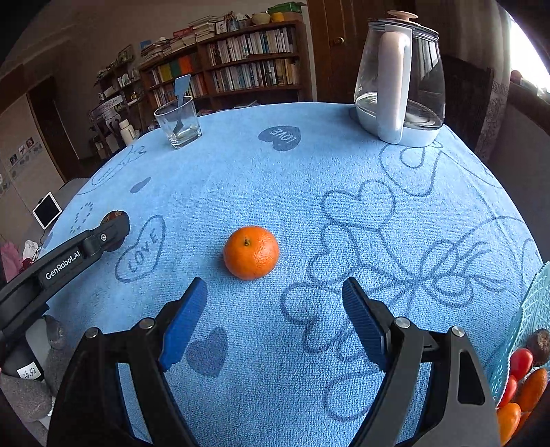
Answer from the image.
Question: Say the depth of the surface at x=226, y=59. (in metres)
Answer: about 1.287 m

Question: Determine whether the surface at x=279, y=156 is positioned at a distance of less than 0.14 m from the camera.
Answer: no

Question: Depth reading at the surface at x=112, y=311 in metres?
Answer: about 0.143 m

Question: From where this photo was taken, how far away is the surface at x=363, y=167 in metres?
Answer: about 0.216 m

